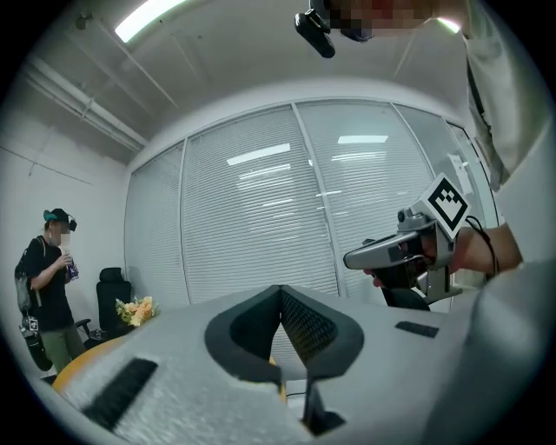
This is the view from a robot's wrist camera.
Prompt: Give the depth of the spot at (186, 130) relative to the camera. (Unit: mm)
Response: 1051

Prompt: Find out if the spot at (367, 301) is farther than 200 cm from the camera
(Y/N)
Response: N

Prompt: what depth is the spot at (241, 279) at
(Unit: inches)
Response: 31.6

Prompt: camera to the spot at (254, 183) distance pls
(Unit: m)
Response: 0.877

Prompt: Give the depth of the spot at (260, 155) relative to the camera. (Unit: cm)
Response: 90.4

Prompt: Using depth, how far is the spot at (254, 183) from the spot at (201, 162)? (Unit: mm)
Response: 566

